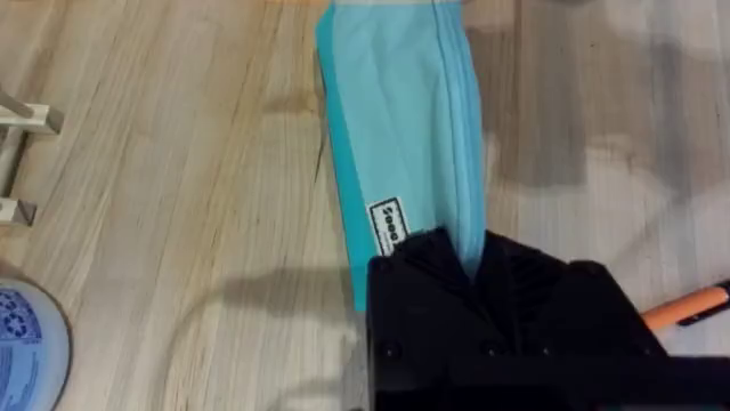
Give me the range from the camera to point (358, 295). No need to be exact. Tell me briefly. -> Point (358, 295) sits about 22cm away.
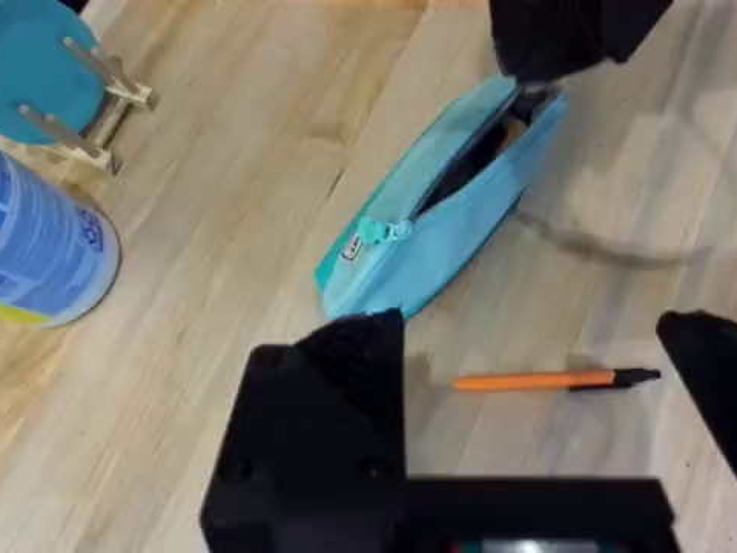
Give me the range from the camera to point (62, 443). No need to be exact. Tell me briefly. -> Point (62, 443) sits about 45cm away.
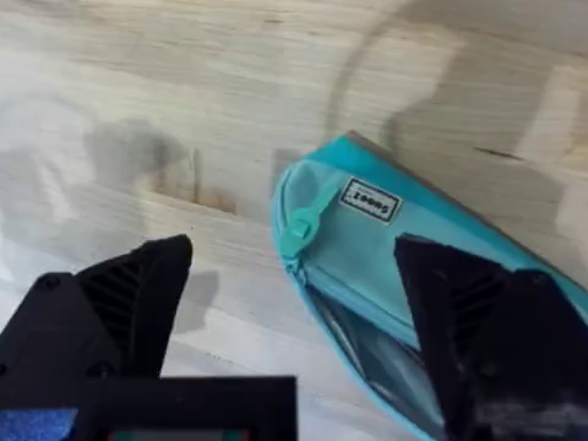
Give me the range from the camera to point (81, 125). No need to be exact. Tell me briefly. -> Point (81, 125) sits about 38cm away.
